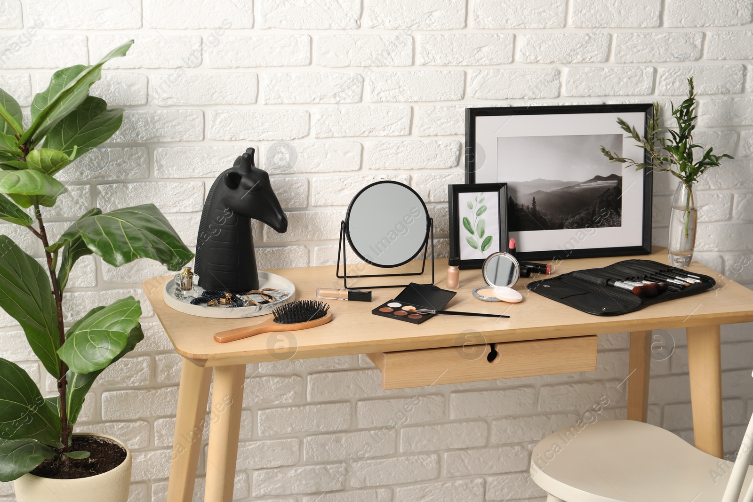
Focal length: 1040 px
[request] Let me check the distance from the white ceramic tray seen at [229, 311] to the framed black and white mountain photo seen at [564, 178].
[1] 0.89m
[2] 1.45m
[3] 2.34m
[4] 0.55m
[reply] 1
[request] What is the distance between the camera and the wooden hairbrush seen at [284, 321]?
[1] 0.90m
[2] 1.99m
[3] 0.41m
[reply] 2
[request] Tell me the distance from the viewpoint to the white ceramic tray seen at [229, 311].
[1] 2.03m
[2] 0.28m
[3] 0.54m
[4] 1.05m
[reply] 1
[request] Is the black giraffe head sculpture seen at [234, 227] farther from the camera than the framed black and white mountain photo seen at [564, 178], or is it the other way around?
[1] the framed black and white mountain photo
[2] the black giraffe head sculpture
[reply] 1
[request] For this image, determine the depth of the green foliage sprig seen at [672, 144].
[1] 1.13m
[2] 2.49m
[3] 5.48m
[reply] 2
